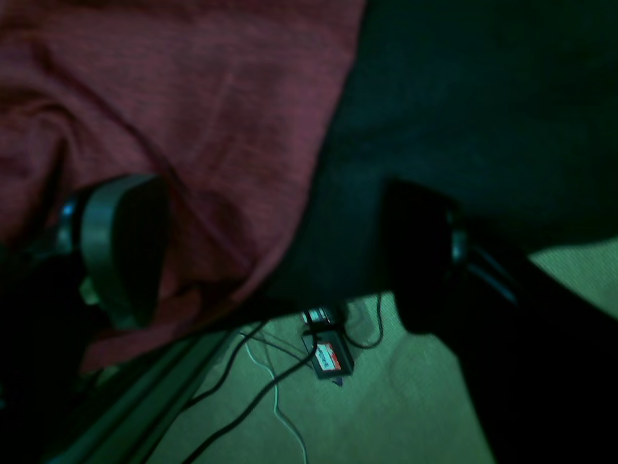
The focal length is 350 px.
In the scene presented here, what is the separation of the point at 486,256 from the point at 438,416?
105.7cm

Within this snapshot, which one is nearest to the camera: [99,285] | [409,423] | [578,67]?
[99,285]

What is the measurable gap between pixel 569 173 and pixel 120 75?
6.03 inches

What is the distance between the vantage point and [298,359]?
1014 millimetres

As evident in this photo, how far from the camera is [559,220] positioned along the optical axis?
0.116 meters

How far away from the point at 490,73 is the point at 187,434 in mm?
1393

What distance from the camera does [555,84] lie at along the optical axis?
0.107 meters

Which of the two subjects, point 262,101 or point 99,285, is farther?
point 262,101

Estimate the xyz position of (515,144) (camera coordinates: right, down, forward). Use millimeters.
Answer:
(61, -26, 112)

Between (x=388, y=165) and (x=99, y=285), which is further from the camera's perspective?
(x=388, y=165)

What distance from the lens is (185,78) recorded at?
123mm

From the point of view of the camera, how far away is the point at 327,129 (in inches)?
4.74

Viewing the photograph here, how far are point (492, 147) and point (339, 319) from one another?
0.837 meters

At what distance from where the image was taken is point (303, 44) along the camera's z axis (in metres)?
0.114

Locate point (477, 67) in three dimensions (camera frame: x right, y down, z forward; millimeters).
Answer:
(49, -48, 109)

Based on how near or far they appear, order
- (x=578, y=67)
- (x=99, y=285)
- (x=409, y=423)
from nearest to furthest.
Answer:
(x=99, y=285) → (x=578, y=67) → (x=409, y=423)

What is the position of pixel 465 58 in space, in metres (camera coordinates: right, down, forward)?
(0.045, -0.051, 0.109)

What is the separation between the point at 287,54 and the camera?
0.116 m

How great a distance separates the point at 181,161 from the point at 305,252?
0.058m

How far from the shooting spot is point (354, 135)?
0.392ft

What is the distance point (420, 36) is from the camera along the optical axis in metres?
0.109

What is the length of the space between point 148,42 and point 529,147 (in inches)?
5.15

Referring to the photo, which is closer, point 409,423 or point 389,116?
point 389,116
